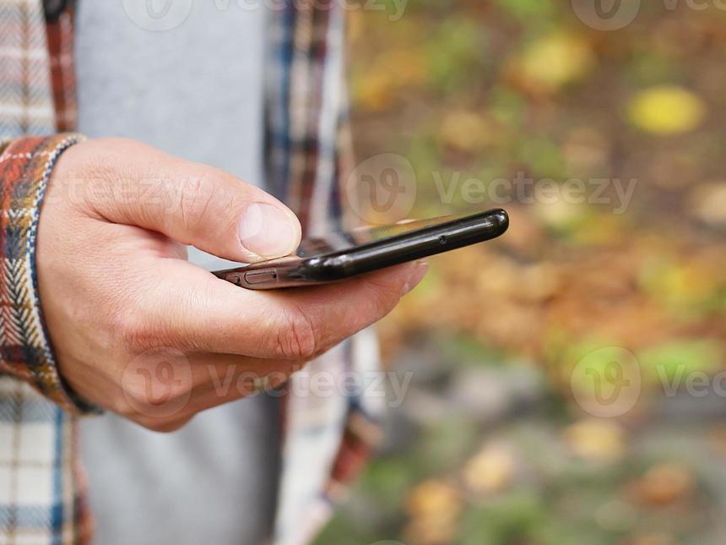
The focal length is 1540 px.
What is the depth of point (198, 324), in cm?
66.1
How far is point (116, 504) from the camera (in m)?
0.923
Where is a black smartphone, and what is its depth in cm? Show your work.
Location: (365, 250)
Edge pixels: (221, 278), (506, 219)
Size in pixels = sqrt((506 - 221)**2 + (278 - 219)**2) = 291 px
Real size ~ 12.2 cm
Depth = focal length * real size / size in pixels = 1540 * 12.2 / 291 = 64.6 cm
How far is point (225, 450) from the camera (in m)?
0.976
